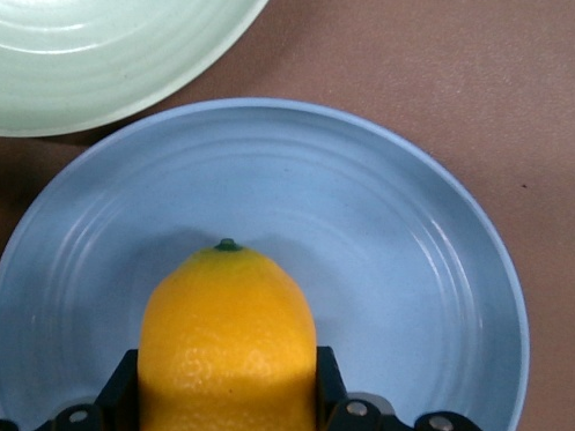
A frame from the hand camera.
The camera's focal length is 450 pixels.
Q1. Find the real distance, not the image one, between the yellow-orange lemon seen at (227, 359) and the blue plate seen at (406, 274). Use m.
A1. approx 0.084 metres

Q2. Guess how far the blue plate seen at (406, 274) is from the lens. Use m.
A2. 0.177 metres, roughly.

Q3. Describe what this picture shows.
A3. A black gripper is around a yellow-orange fruit over a blue plate, with part of a pale green dish nearby on a brown surface.

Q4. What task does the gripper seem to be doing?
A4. Picking up or placing a fruit

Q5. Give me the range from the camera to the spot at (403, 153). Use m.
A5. Close to 0.149 metres.

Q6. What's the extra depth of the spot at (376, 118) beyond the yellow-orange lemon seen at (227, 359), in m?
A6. Something like 0.049 metres.

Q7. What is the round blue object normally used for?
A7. Serving or holding food

